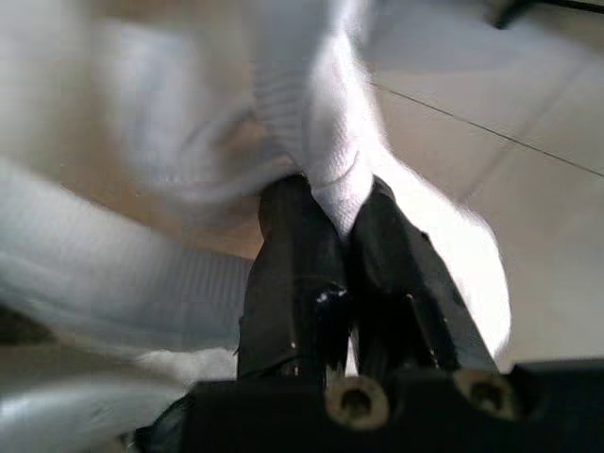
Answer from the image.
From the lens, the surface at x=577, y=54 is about 931 mm away.
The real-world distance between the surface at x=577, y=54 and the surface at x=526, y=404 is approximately 1166 mm.
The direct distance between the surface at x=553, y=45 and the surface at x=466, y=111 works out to 292 mm.
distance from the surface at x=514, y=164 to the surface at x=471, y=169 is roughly 90 mm
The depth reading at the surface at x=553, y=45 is 968 mm.
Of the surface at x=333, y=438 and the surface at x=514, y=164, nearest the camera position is the surface at x=333, y=438.
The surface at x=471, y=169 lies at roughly 863 mm from the camera.
